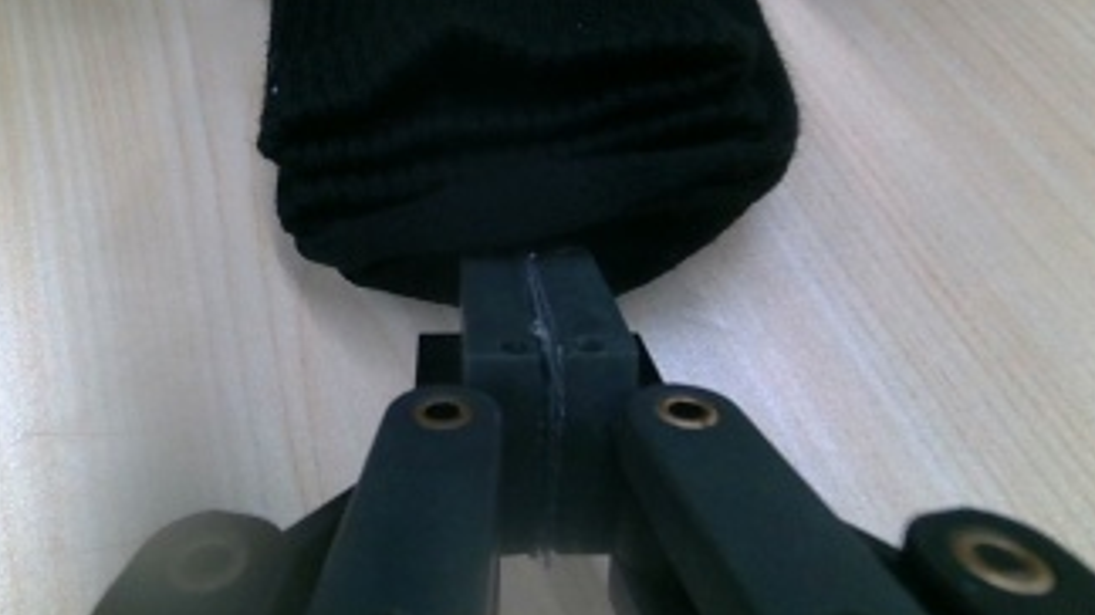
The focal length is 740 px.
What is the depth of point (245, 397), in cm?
11.8
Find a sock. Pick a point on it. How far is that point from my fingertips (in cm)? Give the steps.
Where the fingertips would meet: pixel (513, 292), depth ≈ 11.2 cm
Sock: pixel (532, 103), depth ≈ 9.7 cm
Ahead = object depth - fingertip depth = 9.7 - 11.2 = -1.5 cm
Right of the fingertips ≈ 0.1 cm
Down from the fingertips ≈ -2.6 cm
Distance = √(ahead² + right² + down²) = √((-1.5)² + 0.1² + (-2.6)²) = 3.0 cm
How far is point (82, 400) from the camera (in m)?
0.12
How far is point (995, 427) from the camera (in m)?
0.10
